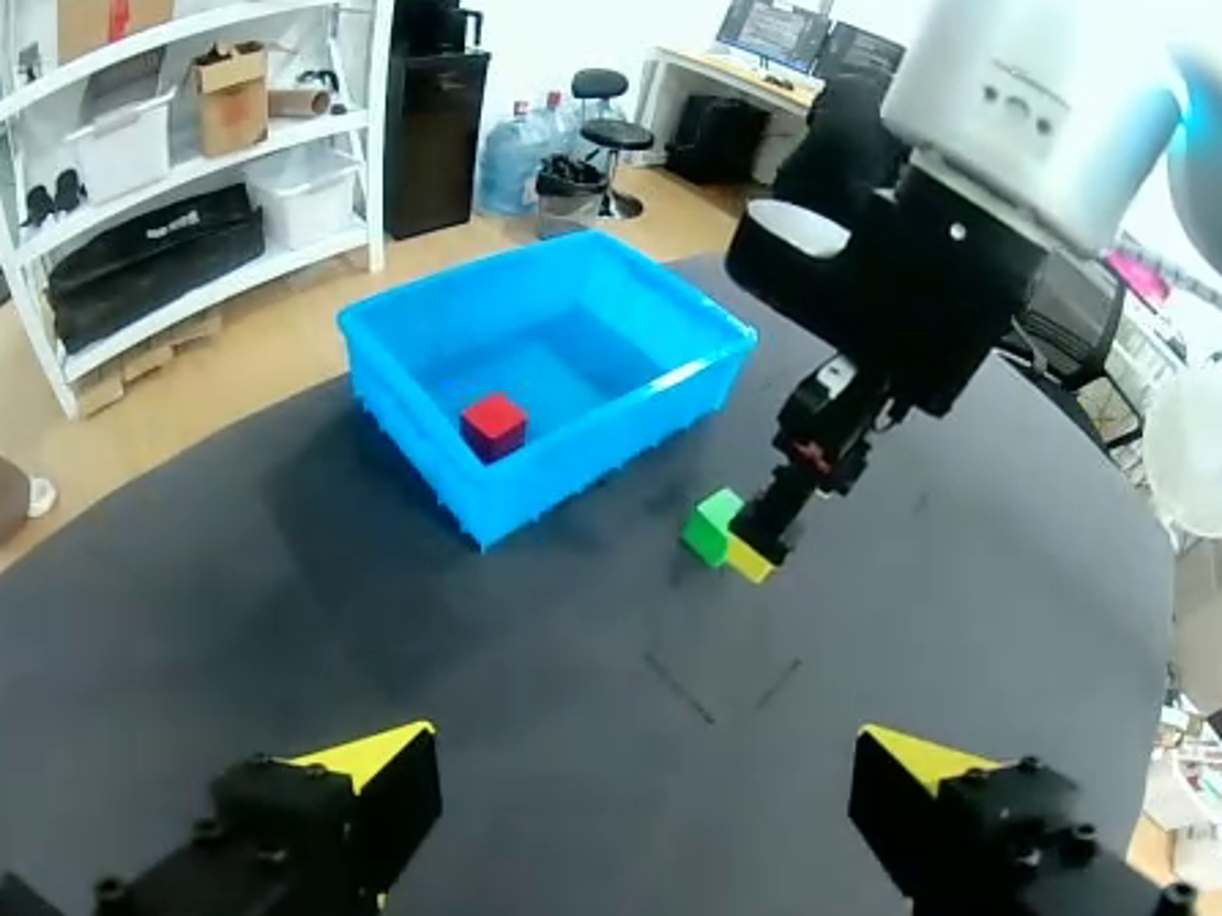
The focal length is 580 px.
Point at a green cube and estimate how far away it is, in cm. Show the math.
Position in the image: (706, 531)
Edges: (699, 557), (722, 490)
Span in pixels = √((722 - 699)² + (557 - 490)²) = 71 px
Actual span ≈ 4.2 cm
Distance from the camera = focal length × actual span / span in pixels = 580 × 4.2 / 71 = 34.3 cm
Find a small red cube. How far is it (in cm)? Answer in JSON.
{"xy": [493, 422], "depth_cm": 32.1}
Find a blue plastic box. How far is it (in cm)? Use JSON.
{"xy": [602, 345], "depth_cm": 43.5}
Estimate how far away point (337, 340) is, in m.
1.37
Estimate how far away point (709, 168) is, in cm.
251.7
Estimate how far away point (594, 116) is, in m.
1.97
